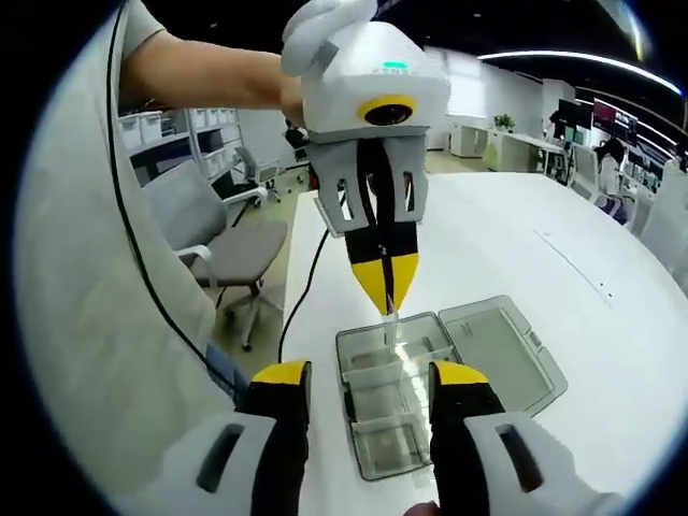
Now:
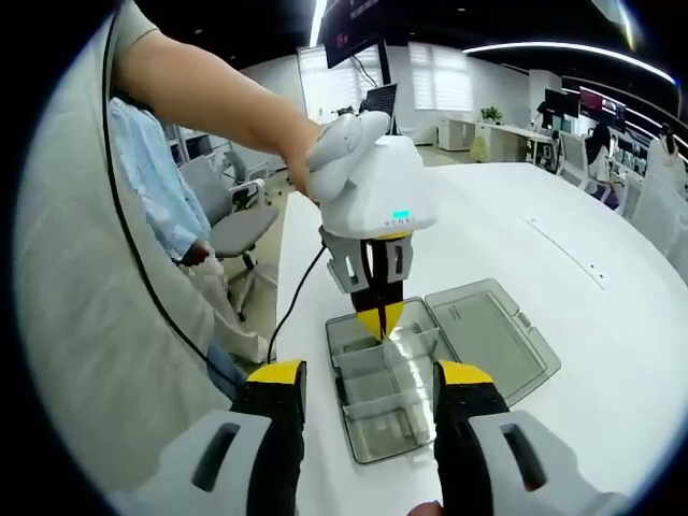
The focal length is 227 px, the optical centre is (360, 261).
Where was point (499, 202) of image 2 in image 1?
[512, 214]
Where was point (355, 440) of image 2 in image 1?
[361, 456]
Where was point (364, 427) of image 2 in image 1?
[371, 442]
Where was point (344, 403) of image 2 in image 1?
[352, 420]
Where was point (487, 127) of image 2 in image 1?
[500, 134]
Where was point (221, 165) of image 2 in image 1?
[232, 160]
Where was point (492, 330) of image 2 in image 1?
[503, 348]
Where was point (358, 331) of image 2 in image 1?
[368, 343]
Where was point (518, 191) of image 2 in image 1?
[531, 203]
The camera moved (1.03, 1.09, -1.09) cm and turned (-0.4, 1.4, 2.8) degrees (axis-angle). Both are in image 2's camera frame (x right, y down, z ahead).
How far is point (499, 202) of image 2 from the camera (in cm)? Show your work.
Match in image 1: (512, 214)
Lens distortion: too large to triangulate
Estimated depth: about 53.5 cm
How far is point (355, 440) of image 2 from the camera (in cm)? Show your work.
Match in image 1: (361, 456)
Lens distortion: too large to triangulate
Estimated depth: about 17.7 cm
